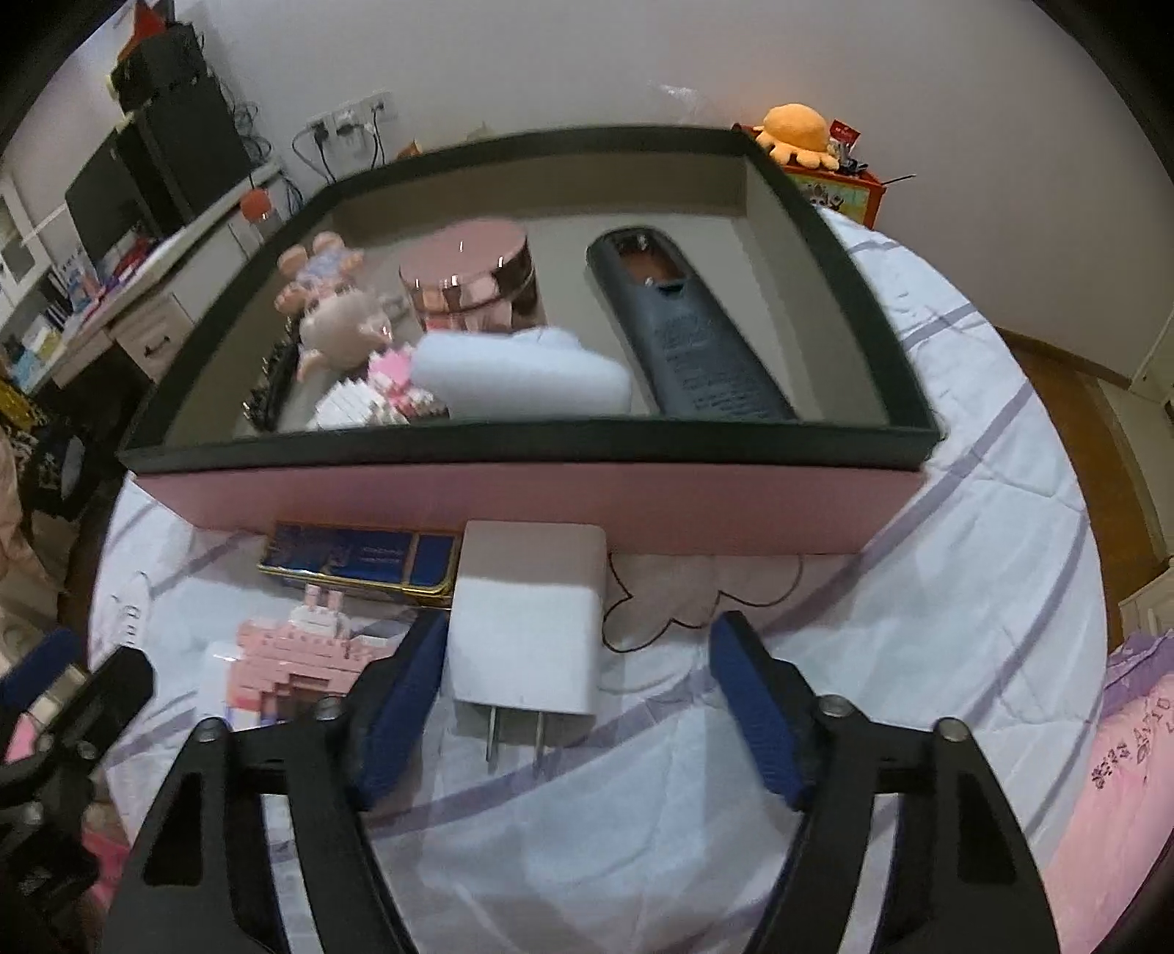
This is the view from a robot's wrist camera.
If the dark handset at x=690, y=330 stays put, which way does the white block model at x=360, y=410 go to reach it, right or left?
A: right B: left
A
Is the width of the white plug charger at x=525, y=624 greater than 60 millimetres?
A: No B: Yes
A
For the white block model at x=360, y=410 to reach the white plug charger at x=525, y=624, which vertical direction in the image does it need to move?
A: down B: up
A
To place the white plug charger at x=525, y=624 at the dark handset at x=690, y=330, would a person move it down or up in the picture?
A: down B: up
B
